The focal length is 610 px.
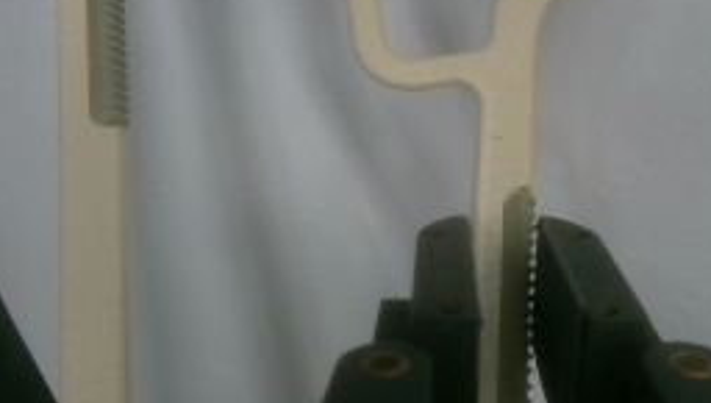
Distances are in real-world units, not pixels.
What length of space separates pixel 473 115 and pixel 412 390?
3.97 inches

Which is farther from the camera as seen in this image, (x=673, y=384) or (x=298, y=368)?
(x=298, y=368)

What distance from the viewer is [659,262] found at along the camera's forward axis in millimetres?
143

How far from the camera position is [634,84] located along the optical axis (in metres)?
0.15

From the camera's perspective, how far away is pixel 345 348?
14.7 centimetres

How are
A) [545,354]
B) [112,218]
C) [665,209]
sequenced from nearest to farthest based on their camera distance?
1. [545,354]
2. [112,218]
3. [665,209]

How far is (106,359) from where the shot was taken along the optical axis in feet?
0.32

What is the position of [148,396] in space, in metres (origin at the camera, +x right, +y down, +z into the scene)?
(-0.048, 0.046, 0.150)

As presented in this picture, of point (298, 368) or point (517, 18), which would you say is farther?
point (298, 368)

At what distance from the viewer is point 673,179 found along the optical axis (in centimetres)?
14.5

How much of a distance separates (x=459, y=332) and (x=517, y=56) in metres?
0.05

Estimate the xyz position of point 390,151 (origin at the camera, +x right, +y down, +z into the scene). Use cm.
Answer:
(0.9, -1.2, 15.2)

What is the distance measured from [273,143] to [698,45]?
11.3 cm

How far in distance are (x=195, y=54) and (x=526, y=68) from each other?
94 millimetres

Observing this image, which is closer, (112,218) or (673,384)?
(673,384)

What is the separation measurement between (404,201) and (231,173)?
4.3 cm

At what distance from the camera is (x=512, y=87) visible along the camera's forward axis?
9.5 cm

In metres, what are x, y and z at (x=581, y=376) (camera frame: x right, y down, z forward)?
(0.027, 0.021, 0.068)

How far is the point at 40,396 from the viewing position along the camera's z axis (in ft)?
0.51

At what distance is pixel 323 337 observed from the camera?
14.8 cm

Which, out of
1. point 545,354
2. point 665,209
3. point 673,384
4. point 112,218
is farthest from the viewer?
point 665,209

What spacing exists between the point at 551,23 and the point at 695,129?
1.83 inches

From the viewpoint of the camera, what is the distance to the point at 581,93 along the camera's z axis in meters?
0.15
